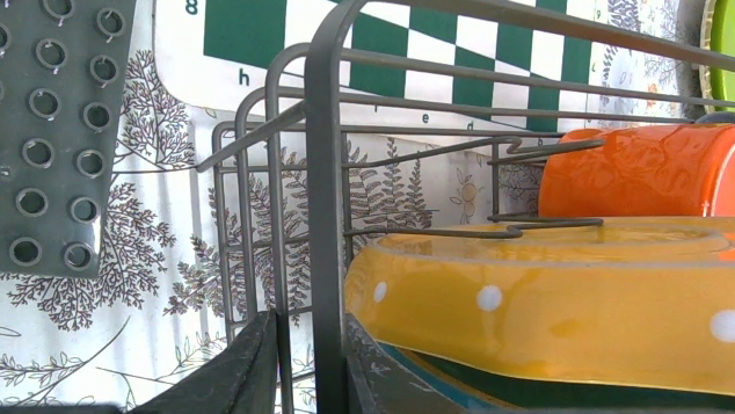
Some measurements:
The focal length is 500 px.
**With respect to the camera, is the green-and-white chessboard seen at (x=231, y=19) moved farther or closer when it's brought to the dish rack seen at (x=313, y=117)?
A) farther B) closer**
B) closer

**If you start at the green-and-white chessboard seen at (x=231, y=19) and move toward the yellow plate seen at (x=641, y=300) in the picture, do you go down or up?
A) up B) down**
B) down

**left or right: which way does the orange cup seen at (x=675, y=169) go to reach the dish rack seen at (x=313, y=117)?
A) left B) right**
A) left

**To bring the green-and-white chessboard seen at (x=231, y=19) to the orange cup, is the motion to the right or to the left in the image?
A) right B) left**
A) right

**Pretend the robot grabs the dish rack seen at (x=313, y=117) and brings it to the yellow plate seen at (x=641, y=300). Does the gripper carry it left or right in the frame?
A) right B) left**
A) right

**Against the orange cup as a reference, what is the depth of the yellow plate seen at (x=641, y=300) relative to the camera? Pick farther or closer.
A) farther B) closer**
B) closer

